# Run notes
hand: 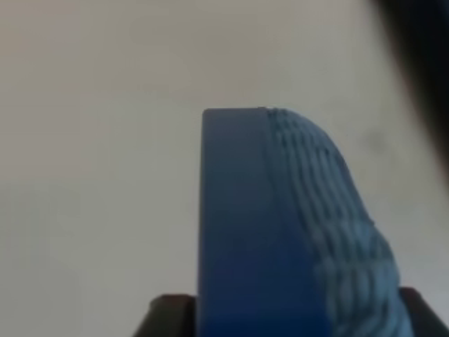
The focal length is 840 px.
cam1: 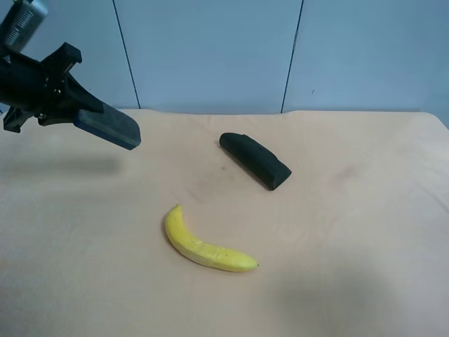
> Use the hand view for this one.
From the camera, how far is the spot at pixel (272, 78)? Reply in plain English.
About 13.6 in from the camera.
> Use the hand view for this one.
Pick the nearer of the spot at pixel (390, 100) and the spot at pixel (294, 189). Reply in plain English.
That's the spot at pixel (294, 189).
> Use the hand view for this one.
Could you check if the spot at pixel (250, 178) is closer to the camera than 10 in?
yes
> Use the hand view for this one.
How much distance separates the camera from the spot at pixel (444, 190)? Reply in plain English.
I'd say 16.1 in.
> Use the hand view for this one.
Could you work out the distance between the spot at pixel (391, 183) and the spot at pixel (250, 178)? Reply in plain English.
Straight line: 10.9 in.
